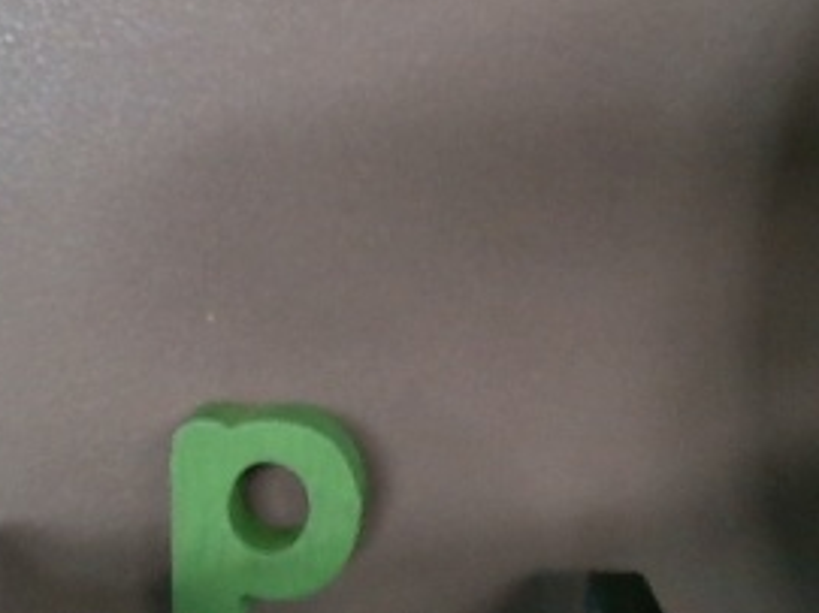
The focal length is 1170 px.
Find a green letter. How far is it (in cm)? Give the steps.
Position in the image: (231, 560)
Edges: (173, 532), (358, 532)
Size in the image = 358 - 173 = 185 px
Physical size ≈ 2.4 cm
Distance from the camera = focal length × physical size / size in the image = 1170 × 2.4 / 185 = 15.2 cm
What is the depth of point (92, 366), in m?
0.15
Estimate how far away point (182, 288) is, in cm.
15.4
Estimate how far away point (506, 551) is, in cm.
15.4
